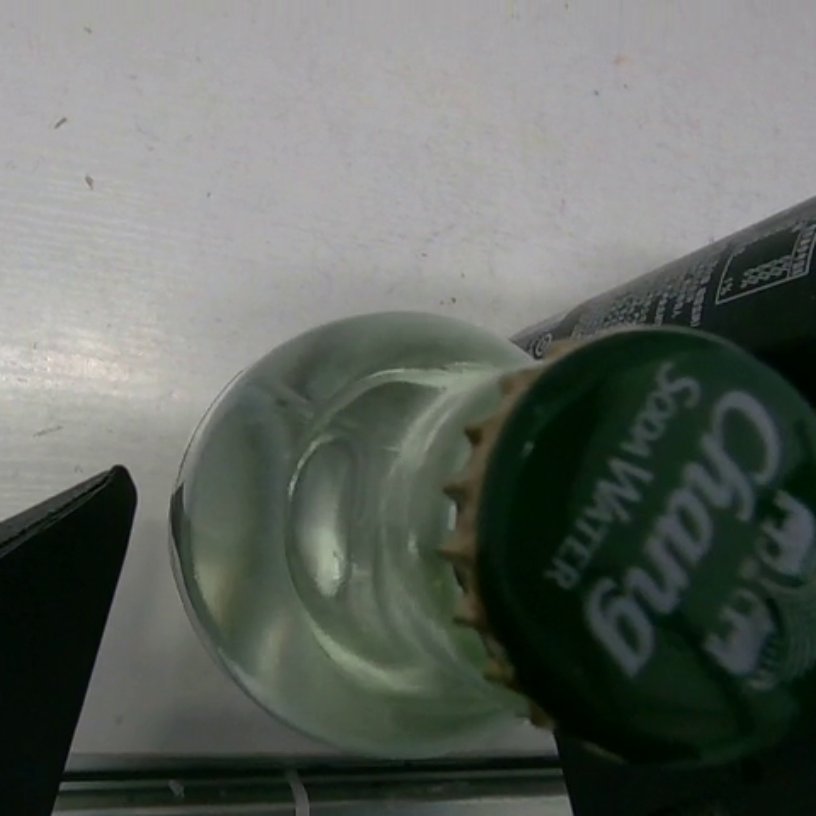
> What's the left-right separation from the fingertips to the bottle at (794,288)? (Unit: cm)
right by 7.8
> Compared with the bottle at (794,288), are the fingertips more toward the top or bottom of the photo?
bottom
